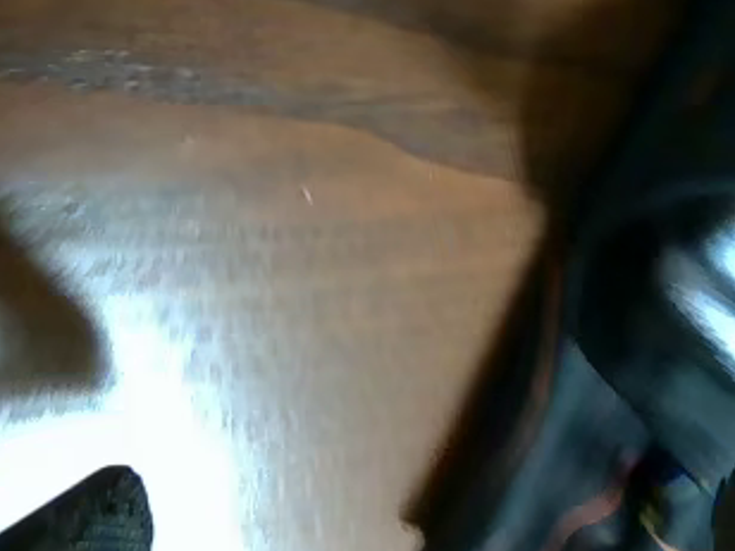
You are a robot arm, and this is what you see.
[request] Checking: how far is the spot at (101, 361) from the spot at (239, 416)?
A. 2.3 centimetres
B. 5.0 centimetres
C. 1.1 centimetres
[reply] A.
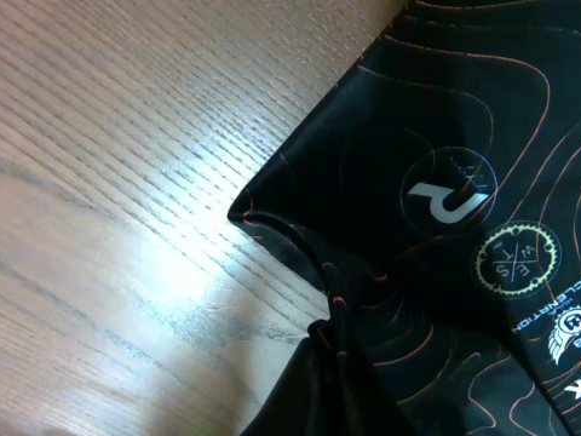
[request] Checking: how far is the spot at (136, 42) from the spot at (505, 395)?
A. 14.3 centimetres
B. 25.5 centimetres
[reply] B.
